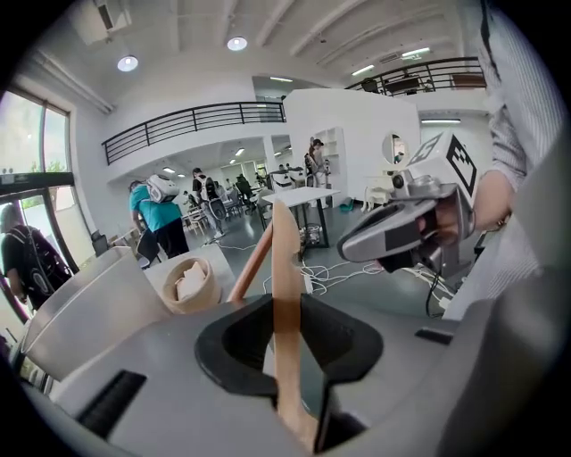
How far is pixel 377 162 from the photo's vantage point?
94.41 inches

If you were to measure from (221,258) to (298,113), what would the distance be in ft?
16.158

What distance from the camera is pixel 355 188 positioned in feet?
10.324

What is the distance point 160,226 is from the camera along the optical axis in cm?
130.0

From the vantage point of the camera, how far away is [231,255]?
2057 mm

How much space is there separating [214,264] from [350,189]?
142.91 inches

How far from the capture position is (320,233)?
2149 mm

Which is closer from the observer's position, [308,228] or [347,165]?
[308,228]

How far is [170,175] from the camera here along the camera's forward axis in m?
4.741

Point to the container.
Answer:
[84,312]

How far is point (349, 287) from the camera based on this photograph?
115.2cm

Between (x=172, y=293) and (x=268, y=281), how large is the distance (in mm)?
1209

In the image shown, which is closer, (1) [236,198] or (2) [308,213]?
(2) [308,213]

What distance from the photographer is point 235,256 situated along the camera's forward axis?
2.008 metres

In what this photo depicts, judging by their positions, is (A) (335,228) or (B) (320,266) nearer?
(B) (320,266)

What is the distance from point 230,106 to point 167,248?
475.9 cm

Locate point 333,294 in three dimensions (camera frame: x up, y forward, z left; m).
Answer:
(-0.621, 1.136, -0.461)

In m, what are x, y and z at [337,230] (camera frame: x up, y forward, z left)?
(-0.054, 2.215, -0.928)
